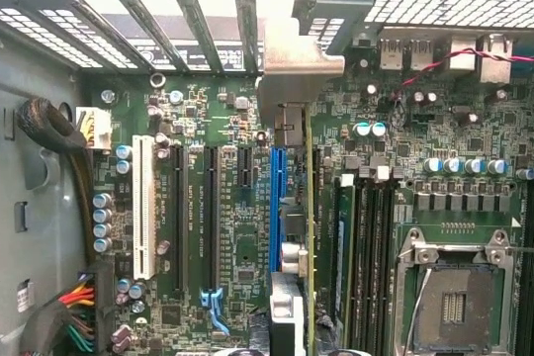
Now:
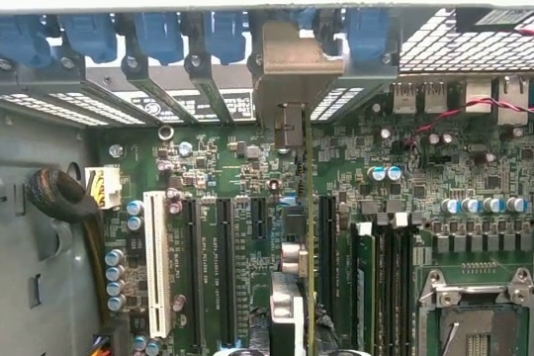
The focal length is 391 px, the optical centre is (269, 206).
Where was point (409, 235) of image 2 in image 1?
[391, 190]
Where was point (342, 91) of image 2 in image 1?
[323, 24]
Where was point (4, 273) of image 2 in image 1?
out of view
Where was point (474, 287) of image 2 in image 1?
[452, 245]
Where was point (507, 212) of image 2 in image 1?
[488, 174]
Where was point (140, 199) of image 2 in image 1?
[130, 144]
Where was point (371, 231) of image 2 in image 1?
[353, 182]
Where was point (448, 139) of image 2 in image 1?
[433, 98]
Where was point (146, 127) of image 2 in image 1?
[139, 73]
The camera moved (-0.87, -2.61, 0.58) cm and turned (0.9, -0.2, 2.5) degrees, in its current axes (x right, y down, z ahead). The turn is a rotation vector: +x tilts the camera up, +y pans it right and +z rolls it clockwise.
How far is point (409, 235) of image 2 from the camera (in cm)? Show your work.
Same point in image 1: (391, 190)
Lens distortion: small
Corrected for the turn = (391, 190) rotated by (-0.9, 0.2, -2.5) degrees = (392, 191)
Shift in y = 191 - 235 = -44 px
Pixels from centre = 191 - 206 = -15 px
Depth = (focal length · move down - pixels from centre · move ahead) / shift = (391 · (-2.61) - (-15) · 0.58) / (-44) = (-1020.51 - (-8.7)) / (-44) = -1011.81 / (-44) = 23.0 cm
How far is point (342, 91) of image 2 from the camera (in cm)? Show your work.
Same point in image 1: (323, 24)
Lens distortion: small
Corrected for the turn = (323, 24) rotated by (-0.9, 0.2, -2.5) degrees = (316, 29)
Shift in y = 29 - 91 = -62 px
Pixels from centre = 29 - 206 = -177 px
Depth = (focal length · move down - pixels from centre · move ahead) / shift = (391 · (-2.61) - (-177) · 0.58) / (-62) = (-1020.51 - (-102.66)) / (-62) = -917.85 / (-62) = 14.8 cm
